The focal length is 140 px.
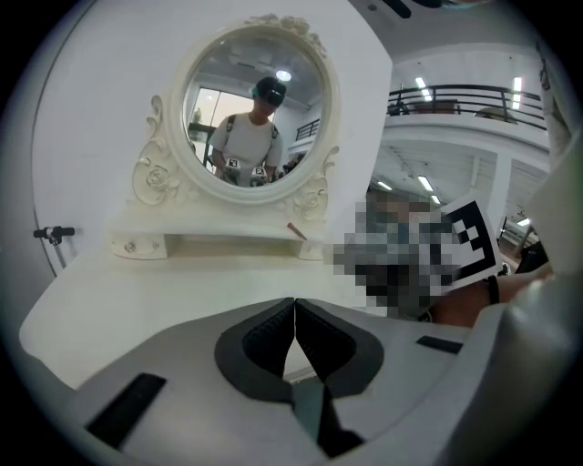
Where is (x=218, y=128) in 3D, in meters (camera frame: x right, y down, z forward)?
(-0.221, -0.301, 0.321)

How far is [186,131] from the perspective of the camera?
0.275 meters

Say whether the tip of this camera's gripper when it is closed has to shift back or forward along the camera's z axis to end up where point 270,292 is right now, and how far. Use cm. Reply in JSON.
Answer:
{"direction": "forward", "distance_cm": 18.6}

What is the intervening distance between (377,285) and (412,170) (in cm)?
478.0

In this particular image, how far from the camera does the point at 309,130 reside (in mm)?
434

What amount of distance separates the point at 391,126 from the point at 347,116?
2845 mm

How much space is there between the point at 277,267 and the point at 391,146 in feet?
11.620

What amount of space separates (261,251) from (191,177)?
307 millimetres

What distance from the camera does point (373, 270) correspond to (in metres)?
0.136

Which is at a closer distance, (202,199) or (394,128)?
(202,199)

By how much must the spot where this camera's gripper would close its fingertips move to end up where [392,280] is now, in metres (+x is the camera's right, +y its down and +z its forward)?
(0.089, -0.004, 0.004)

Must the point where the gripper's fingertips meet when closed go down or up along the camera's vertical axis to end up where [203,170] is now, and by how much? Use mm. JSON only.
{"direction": "up", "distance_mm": 222}

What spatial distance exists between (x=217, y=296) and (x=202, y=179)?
30.5 cm

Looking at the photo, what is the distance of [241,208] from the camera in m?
0.420

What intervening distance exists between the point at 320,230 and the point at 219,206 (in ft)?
1.308

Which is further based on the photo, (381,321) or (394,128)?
(394,128)

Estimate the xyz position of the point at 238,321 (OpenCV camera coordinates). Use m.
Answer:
(-0.032, 0.052, 0.067)

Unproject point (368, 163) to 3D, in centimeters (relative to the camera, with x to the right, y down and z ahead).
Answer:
(39.0, -35.2, 62.3)

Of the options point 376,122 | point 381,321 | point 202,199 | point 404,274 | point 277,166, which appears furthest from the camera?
point 376,122

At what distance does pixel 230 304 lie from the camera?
239 millimetres

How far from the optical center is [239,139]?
0.364m

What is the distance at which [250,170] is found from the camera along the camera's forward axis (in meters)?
0.414

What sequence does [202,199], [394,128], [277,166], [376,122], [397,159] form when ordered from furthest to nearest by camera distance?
[397,159] > [394,128] > [376,122] > [277,166] > [202,199]

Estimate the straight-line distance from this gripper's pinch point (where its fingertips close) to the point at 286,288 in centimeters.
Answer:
23.3

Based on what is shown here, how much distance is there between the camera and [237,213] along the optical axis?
41.9cm

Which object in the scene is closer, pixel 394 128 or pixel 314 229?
pixel 314 229

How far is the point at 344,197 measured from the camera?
613mm
